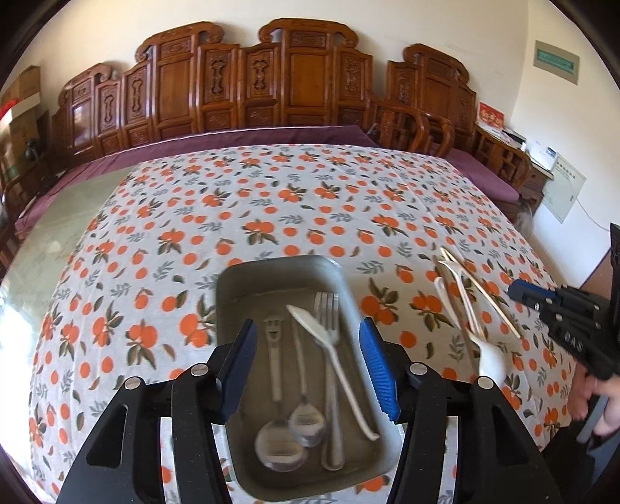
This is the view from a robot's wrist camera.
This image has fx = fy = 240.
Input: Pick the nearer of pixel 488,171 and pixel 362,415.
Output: Pixel 362,415.
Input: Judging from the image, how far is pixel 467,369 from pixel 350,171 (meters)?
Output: Around 0.446 m.
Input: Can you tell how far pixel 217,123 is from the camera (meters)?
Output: Around 1.019 m.
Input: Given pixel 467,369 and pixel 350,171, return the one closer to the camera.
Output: Pixel 467,369.
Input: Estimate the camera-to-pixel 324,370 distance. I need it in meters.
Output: Around 0.214 m.
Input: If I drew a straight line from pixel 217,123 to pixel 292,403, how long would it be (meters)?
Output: Around 1.278 m.
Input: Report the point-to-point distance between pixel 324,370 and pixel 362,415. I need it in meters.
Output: Around 0.059 m.
